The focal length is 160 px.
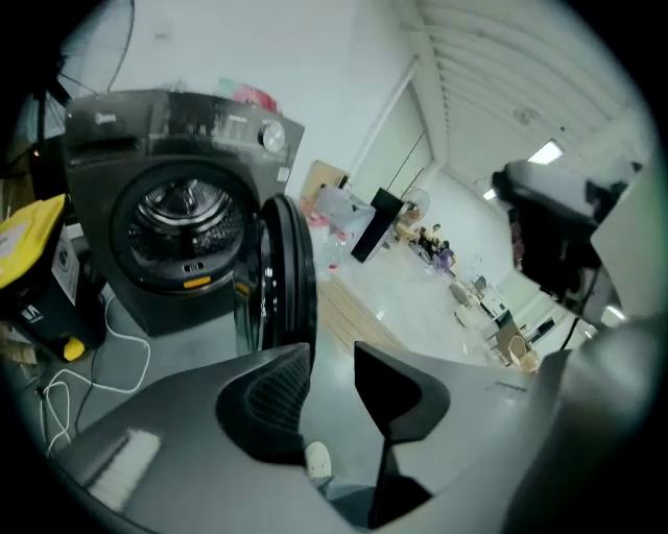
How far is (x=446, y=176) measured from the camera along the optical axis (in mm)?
4317

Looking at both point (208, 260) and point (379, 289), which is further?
point (379, 289)

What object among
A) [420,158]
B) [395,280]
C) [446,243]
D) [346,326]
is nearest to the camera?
[346,326]

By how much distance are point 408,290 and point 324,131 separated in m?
2.381

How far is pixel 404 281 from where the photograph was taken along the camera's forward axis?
8.409ft

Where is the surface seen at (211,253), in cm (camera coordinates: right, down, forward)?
(-48.6, -5.3, 53.0)

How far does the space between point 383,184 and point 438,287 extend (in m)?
2.623

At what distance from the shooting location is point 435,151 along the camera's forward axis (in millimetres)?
3368

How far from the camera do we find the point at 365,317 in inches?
53.85

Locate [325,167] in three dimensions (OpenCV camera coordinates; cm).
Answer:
(-9.3, -98.9, 140.3)

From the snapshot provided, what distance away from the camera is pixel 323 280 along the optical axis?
143.8cm

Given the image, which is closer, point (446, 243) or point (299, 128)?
point (299, 128)

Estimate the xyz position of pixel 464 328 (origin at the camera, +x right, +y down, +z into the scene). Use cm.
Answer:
(254.3, 118.8, 245.2)

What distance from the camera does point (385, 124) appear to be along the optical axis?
1.715m

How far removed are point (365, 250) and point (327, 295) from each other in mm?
1133

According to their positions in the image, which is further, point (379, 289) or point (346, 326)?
point (379, 289)

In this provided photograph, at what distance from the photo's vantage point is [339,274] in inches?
71.65

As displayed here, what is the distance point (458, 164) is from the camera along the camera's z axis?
3.532 m

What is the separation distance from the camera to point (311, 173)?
4.472 ft

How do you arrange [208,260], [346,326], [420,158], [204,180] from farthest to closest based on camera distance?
1. [420,158]
2. [346,326]
3. [208,260]
4. [204,180]

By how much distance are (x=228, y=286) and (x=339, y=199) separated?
1214 mm

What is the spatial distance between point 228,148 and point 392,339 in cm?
160.4

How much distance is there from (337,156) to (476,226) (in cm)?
558.6
